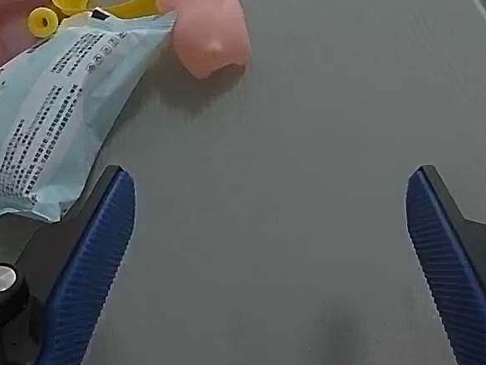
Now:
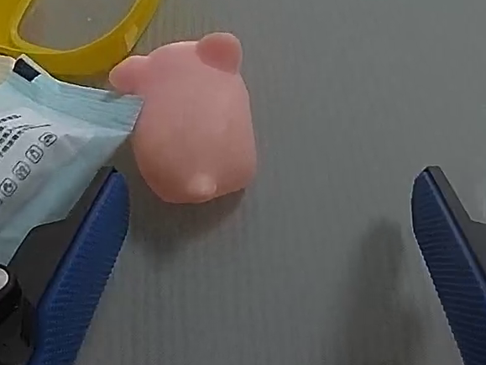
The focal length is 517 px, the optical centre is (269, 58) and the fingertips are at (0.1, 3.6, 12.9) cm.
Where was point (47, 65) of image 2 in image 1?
[112, 11]
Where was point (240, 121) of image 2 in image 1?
[236, 16]
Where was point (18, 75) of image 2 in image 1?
[94, 18]
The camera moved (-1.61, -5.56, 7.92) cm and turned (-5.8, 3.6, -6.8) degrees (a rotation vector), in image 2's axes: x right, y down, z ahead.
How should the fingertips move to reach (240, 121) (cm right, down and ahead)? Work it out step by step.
In image 1: (236, 16)
Lens distortion: small
Corrected for the turn = (236, 16) rotated by (5.8, -3.6, 6.8) degrees = (211, -43)
Disparity in y = -43 - 121 = -164 px
Pixels from centre = -43 - 58 = -101 px
Depth = (focal length * move down - pixels from centre * move ahead) / disparity = (517 * (-5.56) - (-101) * 7.92) / (-164) = (-2874.52 - (-799.92)) / (-164) = -2074.6 / (-164) = 12.6 cm
Right of the camera = (x - centre x) * depth / focal length = (240 - 269) * 12.6 / 517 = -0.7 cm
Down from the camera = (y - centre y) * depth / focal length = (121 - 58) * 12.6 / 517 = 1.5 cm
Offset = (right, down, depth) - fingertips = (-0.7, 1.5, 12.6) - (0.1, 3.6, 12.9) = (-0.8, -2.1, -0.3) cm
Between the fingers? no
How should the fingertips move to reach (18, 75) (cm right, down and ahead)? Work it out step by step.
In image 1: (94, 18)
Lens distortion: noticeable, but triangulation still works here
Corrected for the turn = (94, 18) rotated by (5.8, -3.6, 6.8) degrees = (63, -60)
Disparity in y = -60 - 75 = -135 px
Pixels from centre = -60 - 58 = -118 px
Depth = (focal length * move down - pixels from centre * move ahead) / disparity = (517 * (-5.56) - (-118) * 7.92) / (-135) = (-2874.52 - (-934.56)) / (-135) = -1939.96 / (-135) = 14.4 cm
Right of the camera ≈ -7.7 cm
Down from the camera ≈ 0.5 cm
Offset = (right, down, depth) - fingertips = (-7.7, 0.5, 14.4) - (0.1, 3.6, 12.9) = (-7.8, -3.1, 1.5) cm
Between the fingers? no
